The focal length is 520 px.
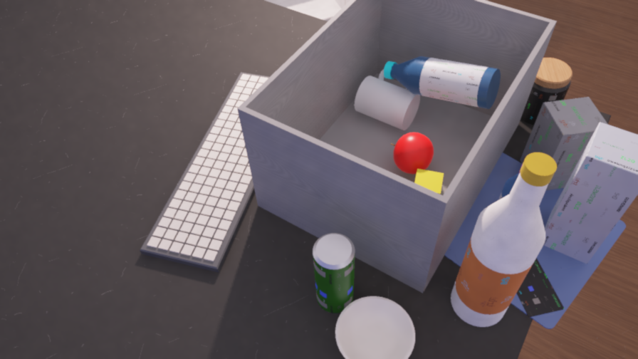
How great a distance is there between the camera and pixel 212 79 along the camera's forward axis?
1.069 meters

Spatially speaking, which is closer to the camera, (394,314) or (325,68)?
(394,314)

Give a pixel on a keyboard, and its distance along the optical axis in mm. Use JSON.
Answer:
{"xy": [208, 191], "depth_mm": 864}

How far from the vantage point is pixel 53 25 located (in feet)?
3.972

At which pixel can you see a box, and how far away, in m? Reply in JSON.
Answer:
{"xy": [595, 194], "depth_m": 0.673}

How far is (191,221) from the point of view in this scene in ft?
2.715

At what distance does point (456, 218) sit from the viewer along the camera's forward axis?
723mm

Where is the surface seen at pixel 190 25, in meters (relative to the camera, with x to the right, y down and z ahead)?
(-0.294, -0.351, 1.190)

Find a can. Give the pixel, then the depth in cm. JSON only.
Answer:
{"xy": [334, 271], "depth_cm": 64.1}

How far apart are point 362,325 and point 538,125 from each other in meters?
0.419

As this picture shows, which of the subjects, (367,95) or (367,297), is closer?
(367,297)

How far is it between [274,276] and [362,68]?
436mm

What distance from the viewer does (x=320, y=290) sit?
699mm

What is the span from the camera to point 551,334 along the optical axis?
1.566 meters

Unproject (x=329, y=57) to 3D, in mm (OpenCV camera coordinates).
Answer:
(17, -198, 845)

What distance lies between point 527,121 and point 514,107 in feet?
0.625

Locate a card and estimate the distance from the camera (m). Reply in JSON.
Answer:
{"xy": [538, 293], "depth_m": 0.745}

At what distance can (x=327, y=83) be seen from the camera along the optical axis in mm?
879

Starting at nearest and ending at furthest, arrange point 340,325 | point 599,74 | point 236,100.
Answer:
point 340,325, point 236,100, point 599,74

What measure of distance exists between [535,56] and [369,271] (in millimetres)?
393

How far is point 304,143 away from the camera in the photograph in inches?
25.99
